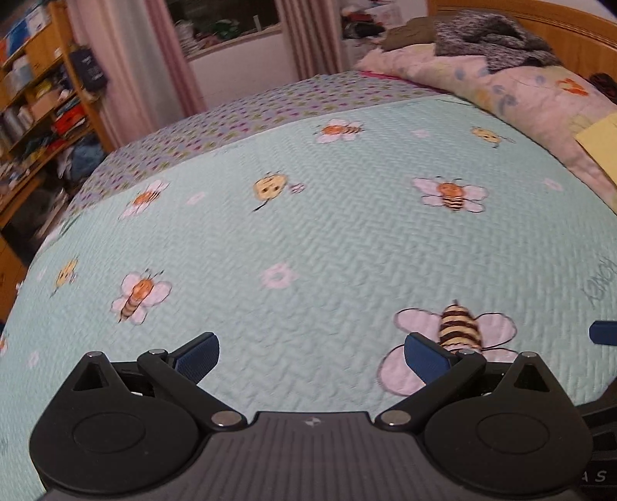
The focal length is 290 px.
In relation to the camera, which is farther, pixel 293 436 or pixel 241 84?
pixel 241 84

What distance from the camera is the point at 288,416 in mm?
62

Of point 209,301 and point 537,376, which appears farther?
point 209,301

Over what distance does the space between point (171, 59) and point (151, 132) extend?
0.645 m

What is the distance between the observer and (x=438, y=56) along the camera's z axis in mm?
850

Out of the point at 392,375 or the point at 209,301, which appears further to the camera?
the point at 209,301

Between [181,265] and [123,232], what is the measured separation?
0.946 ft

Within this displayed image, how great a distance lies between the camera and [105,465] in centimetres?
3.5

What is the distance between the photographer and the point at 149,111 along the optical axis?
1.809m

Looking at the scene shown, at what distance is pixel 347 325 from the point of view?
0.336 m

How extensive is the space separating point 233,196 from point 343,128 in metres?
0.393

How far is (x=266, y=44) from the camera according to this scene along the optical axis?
1880mm

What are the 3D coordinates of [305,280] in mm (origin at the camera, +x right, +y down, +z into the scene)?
(-9, 20, 395)

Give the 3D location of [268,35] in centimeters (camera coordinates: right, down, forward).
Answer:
(-36.1, -194.4, 183.2)

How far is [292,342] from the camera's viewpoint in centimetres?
33.5

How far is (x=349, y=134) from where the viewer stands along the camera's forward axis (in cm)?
71.9

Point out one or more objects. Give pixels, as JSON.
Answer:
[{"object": "yellow paper", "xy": [601, 144]}]

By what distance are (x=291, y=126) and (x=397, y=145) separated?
0.376 m
